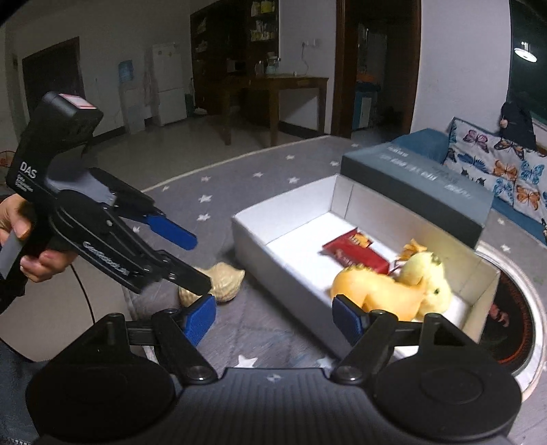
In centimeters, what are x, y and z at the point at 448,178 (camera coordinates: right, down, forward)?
(32.9, -10.8, 38.8)

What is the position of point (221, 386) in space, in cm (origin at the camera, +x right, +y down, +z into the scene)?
(-1.2, 3.4, 5.0)

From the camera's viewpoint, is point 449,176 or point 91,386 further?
point 449,176

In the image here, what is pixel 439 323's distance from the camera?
79mm

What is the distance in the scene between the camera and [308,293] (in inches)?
8.16

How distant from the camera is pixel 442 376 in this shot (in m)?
0.043

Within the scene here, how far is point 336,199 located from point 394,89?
12.673 feet

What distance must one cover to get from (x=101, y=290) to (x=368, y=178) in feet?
4.009

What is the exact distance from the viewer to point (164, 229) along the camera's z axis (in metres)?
0.242

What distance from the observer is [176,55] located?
3.062 metres

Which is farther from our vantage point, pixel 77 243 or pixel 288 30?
pixel 288 30

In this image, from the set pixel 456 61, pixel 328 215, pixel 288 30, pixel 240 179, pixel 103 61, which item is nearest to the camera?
pixel 328 215

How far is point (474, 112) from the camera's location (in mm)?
1292

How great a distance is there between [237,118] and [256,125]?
527 millimetres

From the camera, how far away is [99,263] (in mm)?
132

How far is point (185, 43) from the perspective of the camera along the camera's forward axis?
10.617 ft

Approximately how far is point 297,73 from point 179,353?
291.2 centimetres

